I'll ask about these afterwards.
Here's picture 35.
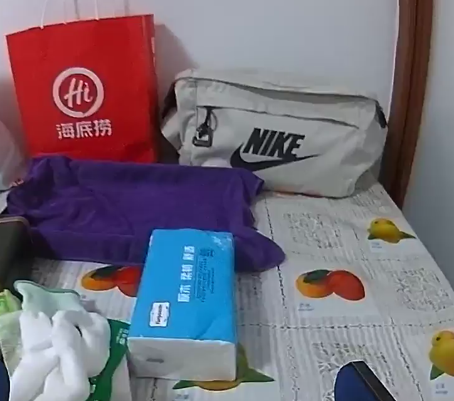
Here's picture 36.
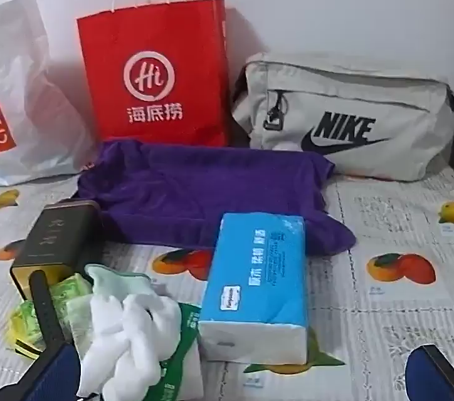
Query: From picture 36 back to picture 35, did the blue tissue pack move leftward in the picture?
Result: yes
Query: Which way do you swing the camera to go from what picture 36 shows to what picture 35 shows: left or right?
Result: right
